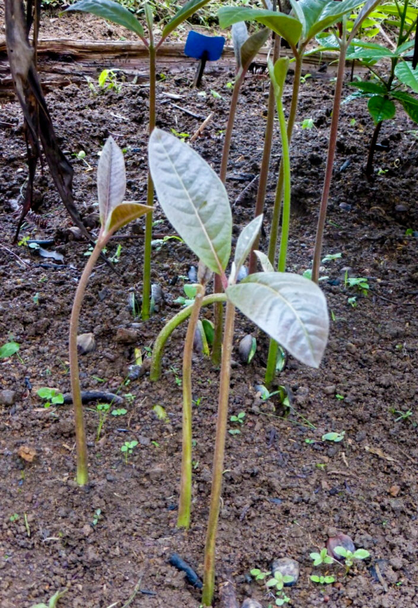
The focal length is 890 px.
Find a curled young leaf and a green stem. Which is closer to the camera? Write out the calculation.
Curled young leaf: pixel (285, 311), depth ≈ 48.0 cm
Green stem: pixel (284, 228), depth ≈ 71.5 cm
Comparison: 48.0 < 71.5
Answer: curled young leaf
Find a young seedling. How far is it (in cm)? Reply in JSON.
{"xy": [108, 227], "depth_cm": 61.1}
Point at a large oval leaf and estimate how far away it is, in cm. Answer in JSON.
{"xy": [192, 198], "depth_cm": 54.4}
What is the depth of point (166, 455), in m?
0.742
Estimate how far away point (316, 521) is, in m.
0.699
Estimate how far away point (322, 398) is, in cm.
81.4
